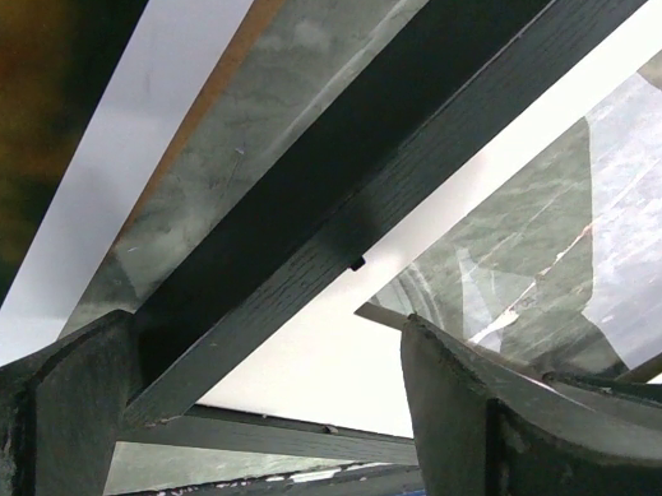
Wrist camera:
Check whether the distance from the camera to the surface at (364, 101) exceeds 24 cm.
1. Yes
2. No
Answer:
2
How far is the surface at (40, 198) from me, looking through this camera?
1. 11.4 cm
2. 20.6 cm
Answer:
1
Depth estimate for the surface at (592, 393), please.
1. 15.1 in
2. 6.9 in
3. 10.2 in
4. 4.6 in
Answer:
3
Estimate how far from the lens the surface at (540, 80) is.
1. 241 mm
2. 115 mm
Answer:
2
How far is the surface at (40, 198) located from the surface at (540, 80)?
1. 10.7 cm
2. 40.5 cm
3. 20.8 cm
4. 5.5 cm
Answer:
1
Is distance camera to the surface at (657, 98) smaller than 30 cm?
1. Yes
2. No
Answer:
1
